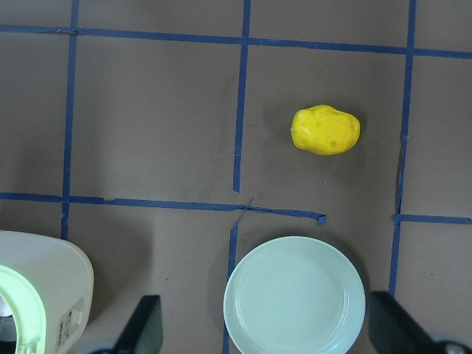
Operator: How much distance separates the camera from the yellow potato?
A. 303.5 cm B. 158.9 cm C. 43.6 cm D. 83.2 cm
Robot: C
Operator: Give me the width of the yellow potato, please.
A. 6.2 cm B. 2.1 cm C. 3.6 cm D. 10.8 cm
Robot: A
Operator: how long the yellow potato in real life
A. 8.8 cm B. 3.0 cm C. 5.2 cm
Robot: A
